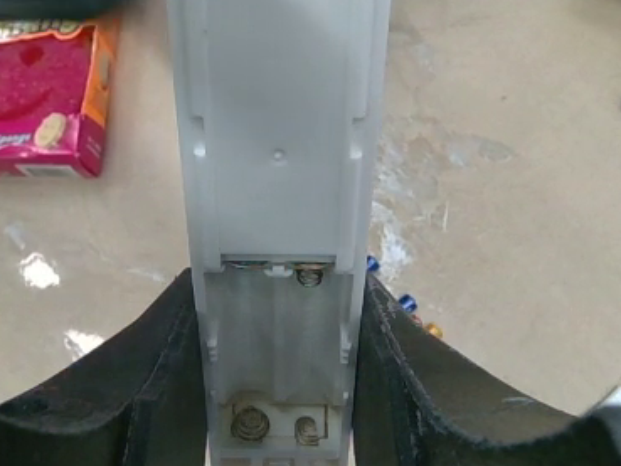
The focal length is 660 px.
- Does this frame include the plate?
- no
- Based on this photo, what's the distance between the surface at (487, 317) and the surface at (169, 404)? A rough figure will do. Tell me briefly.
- I'd say 34 centimetres.
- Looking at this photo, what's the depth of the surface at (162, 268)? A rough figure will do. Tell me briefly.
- 41 centimetres or so.
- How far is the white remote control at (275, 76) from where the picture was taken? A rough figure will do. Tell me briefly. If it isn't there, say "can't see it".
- It's about 9 centimetres away.
